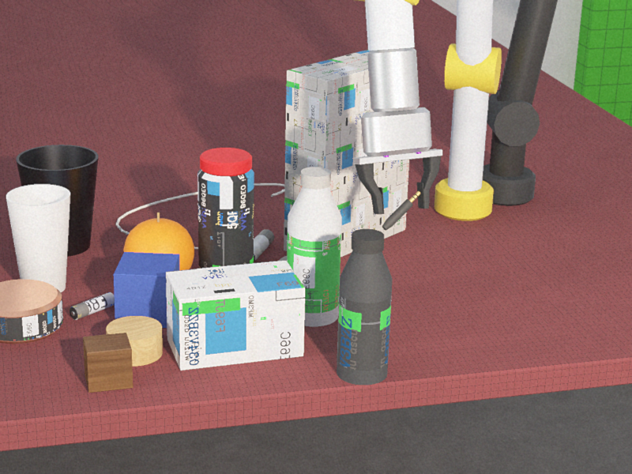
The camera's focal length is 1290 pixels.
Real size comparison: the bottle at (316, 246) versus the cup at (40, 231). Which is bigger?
the bottle
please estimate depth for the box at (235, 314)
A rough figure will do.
1.2 meters
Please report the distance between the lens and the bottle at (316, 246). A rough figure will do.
1.3 meters
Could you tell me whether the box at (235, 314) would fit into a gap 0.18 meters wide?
yes
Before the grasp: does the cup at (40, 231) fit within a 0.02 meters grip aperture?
no
